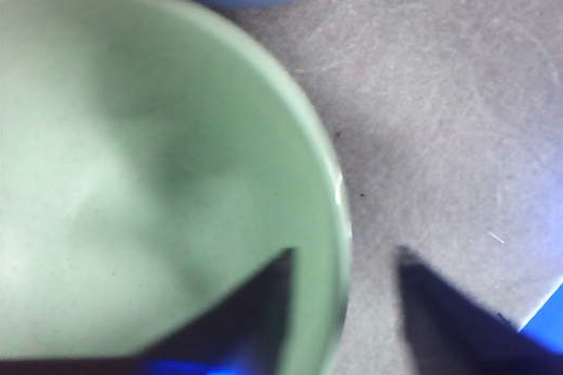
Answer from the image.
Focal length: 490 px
(1) Quick check: fingertips to the green bowl located at (156,176), along the approach axis, how far?
(A) 4.1 inches
(B) 2.7 inches
Solution: B
(2) Left or right: where is the green bowl located at (156,176) relative to the jaws?
(A) right
(B) left
Solution: B
